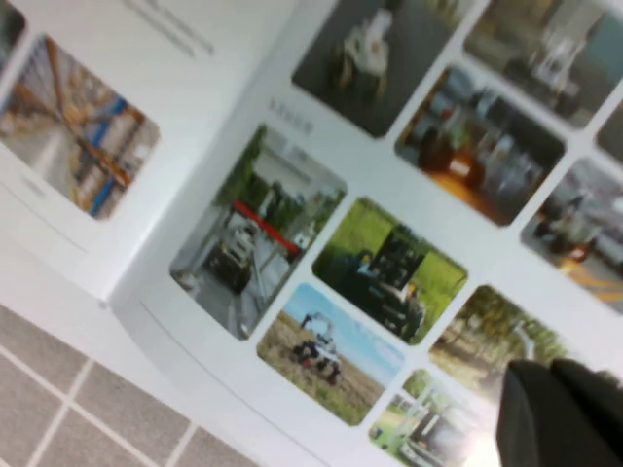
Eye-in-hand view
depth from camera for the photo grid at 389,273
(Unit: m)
0.172
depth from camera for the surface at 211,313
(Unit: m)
0.186
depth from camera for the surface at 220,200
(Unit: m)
0.191
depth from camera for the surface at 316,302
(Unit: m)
0.176
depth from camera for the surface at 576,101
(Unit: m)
0.160
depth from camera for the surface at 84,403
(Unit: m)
0.226
